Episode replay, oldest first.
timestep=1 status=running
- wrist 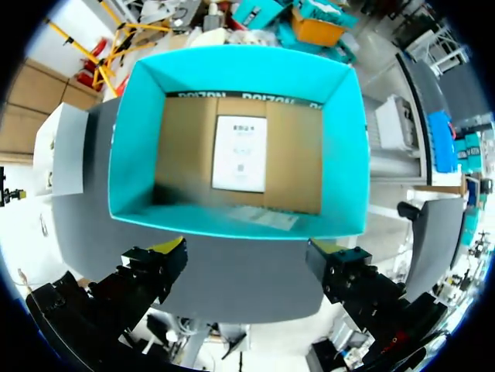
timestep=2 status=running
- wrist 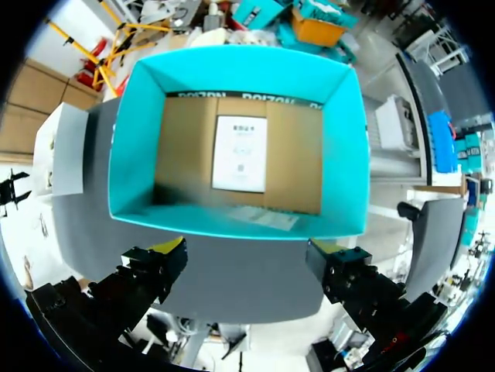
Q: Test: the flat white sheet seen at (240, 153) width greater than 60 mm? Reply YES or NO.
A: YES
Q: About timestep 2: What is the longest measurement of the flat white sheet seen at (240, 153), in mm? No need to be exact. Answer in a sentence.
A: The object referred to as the flat white sheet seen at (240, 153) is roughly 164 mm long.
